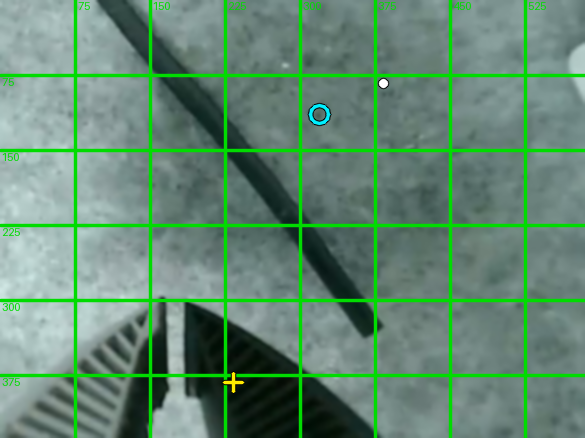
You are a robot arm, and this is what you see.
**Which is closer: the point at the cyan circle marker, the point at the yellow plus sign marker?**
the point at the yellow plus sign marker

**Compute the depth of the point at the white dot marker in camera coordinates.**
128mm

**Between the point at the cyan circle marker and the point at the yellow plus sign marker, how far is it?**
58mm

